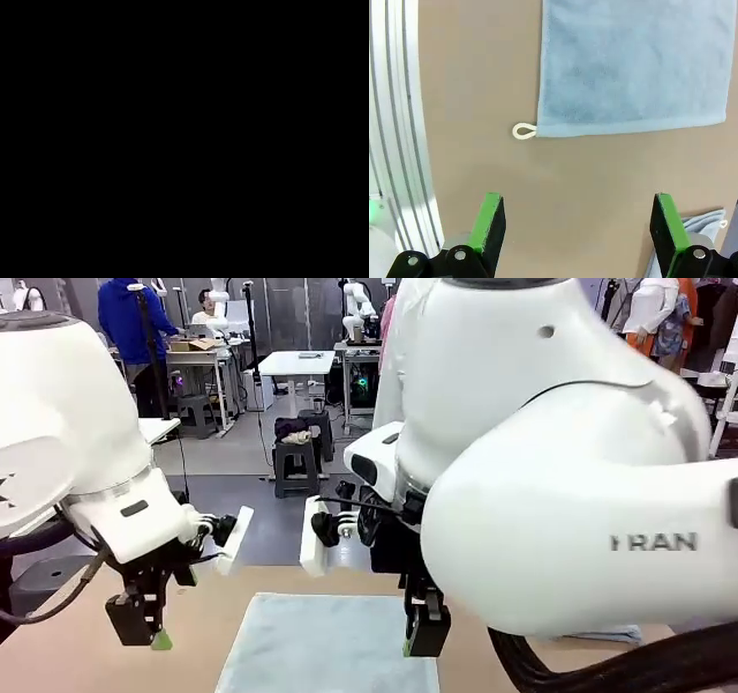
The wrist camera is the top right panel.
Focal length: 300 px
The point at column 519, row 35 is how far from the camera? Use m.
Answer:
0.352
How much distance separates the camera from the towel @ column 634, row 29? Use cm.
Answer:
38.7
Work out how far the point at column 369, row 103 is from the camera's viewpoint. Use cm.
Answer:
45.1
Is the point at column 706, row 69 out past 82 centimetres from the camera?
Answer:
no
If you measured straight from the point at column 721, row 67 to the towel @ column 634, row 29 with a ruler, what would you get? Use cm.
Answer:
18.6
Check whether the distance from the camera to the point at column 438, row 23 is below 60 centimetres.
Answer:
yes
